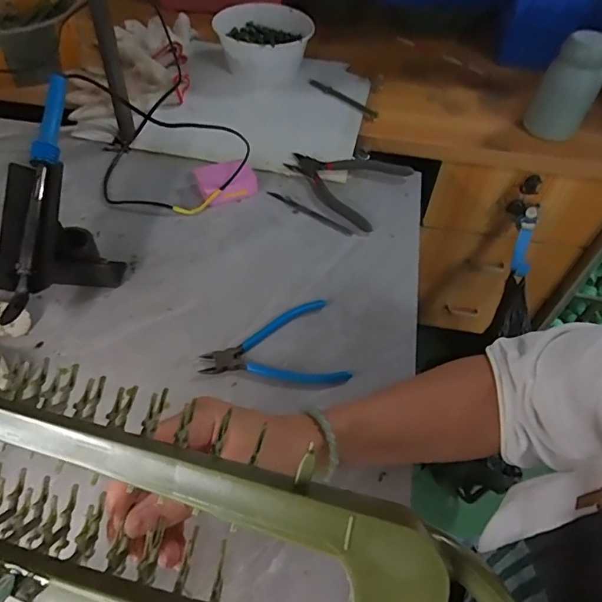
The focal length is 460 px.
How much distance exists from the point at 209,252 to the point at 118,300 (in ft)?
0.395

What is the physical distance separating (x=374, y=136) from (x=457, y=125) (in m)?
0.147

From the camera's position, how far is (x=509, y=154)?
28.04 inches

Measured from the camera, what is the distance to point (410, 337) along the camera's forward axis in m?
0.502

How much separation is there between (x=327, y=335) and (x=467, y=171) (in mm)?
443

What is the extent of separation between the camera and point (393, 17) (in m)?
0.902

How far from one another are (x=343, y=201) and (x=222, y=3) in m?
0.637

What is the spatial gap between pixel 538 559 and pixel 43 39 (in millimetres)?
926

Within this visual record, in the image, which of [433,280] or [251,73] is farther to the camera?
[433,280]

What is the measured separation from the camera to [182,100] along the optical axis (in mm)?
766

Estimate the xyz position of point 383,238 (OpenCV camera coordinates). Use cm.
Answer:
(10.8, -8.2, 60.2)

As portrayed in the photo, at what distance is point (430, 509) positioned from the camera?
1096 mm

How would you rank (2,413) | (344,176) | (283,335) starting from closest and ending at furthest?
(2,413)
(283,335)
(344,176)

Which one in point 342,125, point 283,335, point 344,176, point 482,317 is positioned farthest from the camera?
point 482,317

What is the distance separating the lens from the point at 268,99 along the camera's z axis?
796mm

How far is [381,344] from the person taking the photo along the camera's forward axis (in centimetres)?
50.2

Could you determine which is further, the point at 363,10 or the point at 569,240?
the point at 363,10

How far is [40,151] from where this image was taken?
0.492m

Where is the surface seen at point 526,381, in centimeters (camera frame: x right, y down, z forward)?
(17.2, 6.1, 35.3)

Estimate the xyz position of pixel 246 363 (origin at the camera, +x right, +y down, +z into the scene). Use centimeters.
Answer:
(-5.5, 6.3, 47.1)

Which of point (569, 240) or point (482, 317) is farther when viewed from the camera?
point (482, 317)

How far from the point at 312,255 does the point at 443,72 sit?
2.061 feet

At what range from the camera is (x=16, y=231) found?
46.8 centimetres
